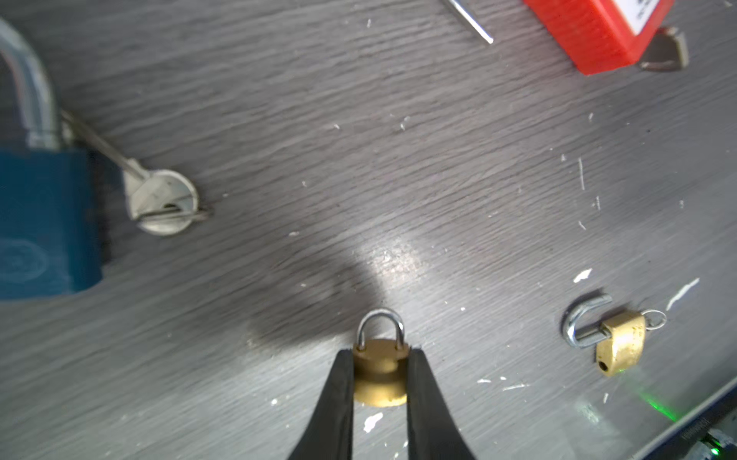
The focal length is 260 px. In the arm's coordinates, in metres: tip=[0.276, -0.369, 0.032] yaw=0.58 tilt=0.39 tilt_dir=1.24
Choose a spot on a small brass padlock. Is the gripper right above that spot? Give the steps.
Small brass padlock: at (380, 382)
Spot straight below the gripper: (376, 368)
Offset right in the image ≈ -0.001 m
Offset up in the image ≈ 0.003 m
Image right, in the arm's axes = (cos(yaw), sin(yaw)) = (cos(0.58), sin(0.58)) = (0.836, 0.548)
Image up, in the arm's axes = (-sin(yaw), cos(yaw)) = (-0.548, 0.836)
Move = offset right × image right + offset up × image up = -0.001 × (0.836, 0.548) + 0.003 × (-0.548, 0.836) = (-0.002, 0.002) m
Target = tip + move = (0.276, -0.369) + (-0.002, 0.002) = (0.274, -0.367) m
Length of the move = √((-0.002)² + 0.002²) = 0.003 m
Lined up (within 0.02 m)? 0.003 < 0.02, so yes
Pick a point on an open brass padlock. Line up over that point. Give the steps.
Open brass padlock: at (620, 343)
Spot straight below the gripper: (376, 368)
Offset right in the image ≈ 0.162 m
Offset up in the image ≈ -0.036 m (measured in the arm's xy plane; from this camera angle, the point appears above the landing spot)
Image right, in the arm's axes = (cos(yaw), sin(yaw)) = (cos(0.58), sin(0.58)) = (0.836, 0.548)
Image up, in the arm's axes = (-sin(yaw), cos(yaw)) = (-0.548, 0.836)
Move = offset right × image right + offset up × image up = 0.162 × (0.836, 0.548) + (-0.036) × (-0.548, 0.836) = (0.155, 0.059) m
Target = tip + move = (0.276, -0.369) + (0.155, 0.059) = (0.431, -0.310) m
Length of the move = √(0.155² + 0.059²) = 0.166 m
Lined up already (within 0.02 m)? 0.166 ≥ 0.02, so no
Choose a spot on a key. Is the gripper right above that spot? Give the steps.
Key: at (164, 203)
Spot straight below the gripper: (376, 368)
Offset right in the image ≈ -0.062 m
Offset up in the image ≈ 0.059 m
Image right, in the arm's axes = (cos(yaw), sin(yaw)) = (cos(0.58), sin(0.58)) = (0.836, 0.548)
Image up, in the arm's axes = (-sin(yaw), cos(yaw)) = (-0.548, 0.836)
Move = offset right × image right + offset up × image up = -0.062 × (0.836, 0.548) + 0.059 × (-0.548, 0.836) = (-0.084, 0.015) m
Target = tip + move = (0.276, -0.369) + (-0.084, 0.015) = (0.192, -0.354) m
Length of the move = √((-0.084)² + 0.015²) = 0.085 m
Lined up (within 0.02 m)? 0.085 ≥ 0.02, so no
